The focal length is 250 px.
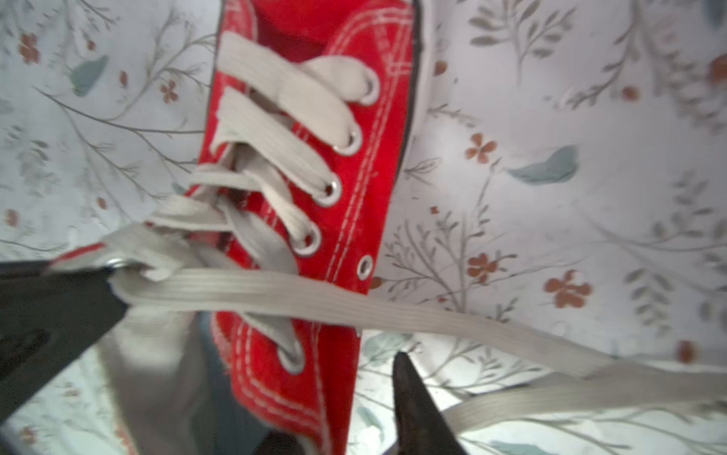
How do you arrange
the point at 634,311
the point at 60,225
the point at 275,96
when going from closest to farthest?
the point at 275,96 → the point at 634,311 → the point at 60,225

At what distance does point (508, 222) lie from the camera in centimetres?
11.3

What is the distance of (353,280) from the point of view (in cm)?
9.7

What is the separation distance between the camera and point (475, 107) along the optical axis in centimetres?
11.2

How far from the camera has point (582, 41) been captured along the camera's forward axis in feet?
0.338

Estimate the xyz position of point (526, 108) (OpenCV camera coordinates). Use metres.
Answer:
(0.071, -0.046, 0.108)

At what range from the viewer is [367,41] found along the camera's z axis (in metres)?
0.089

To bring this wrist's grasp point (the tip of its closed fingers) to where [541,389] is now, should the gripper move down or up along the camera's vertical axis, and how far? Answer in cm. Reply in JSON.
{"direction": "down", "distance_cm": 1.9}

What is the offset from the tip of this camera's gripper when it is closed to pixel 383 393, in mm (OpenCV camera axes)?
(11, 31, 35)

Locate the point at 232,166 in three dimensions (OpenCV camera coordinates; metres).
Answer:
(-0.043, -0.018, 0.086)

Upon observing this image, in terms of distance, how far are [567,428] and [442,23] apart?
178mm

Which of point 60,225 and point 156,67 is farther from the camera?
point 60,225

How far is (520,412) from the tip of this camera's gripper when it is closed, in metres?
0.081

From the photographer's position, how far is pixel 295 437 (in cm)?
6.0

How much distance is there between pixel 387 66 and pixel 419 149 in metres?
0.038

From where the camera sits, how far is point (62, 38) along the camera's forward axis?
0.509 ft

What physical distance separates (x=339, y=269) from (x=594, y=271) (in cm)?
10.8

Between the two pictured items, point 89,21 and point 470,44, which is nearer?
point 470,44

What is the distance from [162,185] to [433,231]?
15.5 centimetres

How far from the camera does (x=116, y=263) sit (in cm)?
6.7

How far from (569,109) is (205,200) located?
0.472 feet

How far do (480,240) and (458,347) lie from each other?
0.160 ft

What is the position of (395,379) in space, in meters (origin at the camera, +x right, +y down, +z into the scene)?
(0.012, 0.052, 0.091)

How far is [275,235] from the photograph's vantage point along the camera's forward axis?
0.272ft

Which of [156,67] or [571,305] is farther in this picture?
[156,67]

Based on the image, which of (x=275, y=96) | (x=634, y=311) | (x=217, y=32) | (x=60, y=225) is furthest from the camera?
(x=60, y=225)

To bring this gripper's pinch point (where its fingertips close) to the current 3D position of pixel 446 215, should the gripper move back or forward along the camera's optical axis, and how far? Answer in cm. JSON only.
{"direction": "forward", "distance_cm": 2.3}
